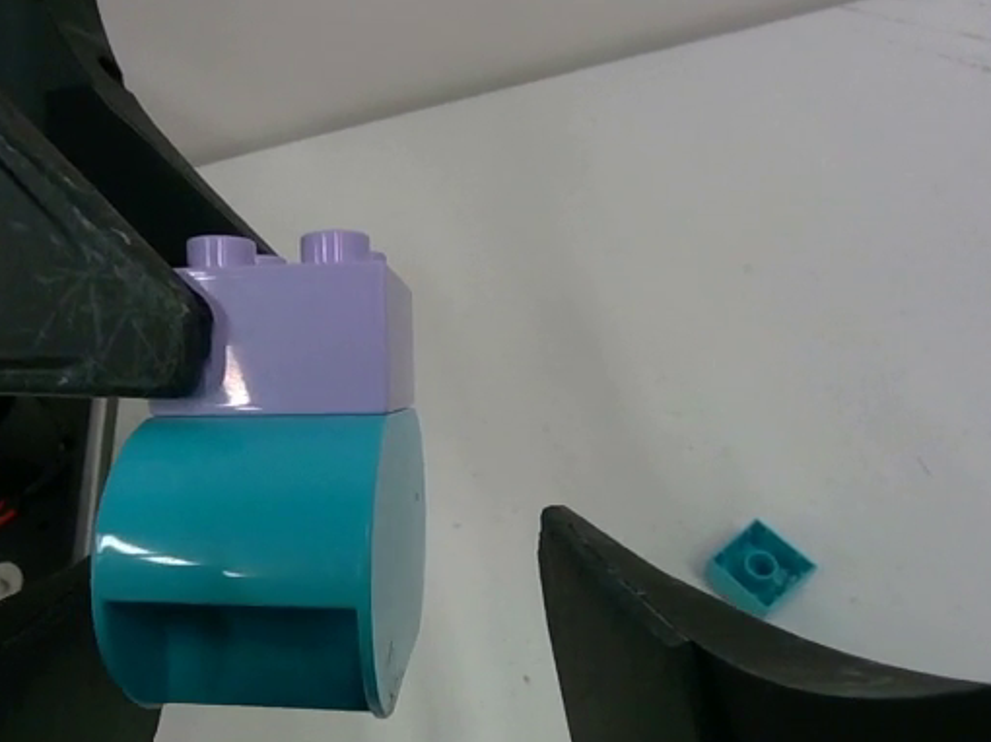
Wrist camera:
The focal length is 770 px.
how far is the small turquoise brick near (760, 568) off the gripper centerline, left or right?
16.9 centimetres to the right
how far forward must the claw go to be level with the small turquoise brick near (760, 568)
8.8 centimetres
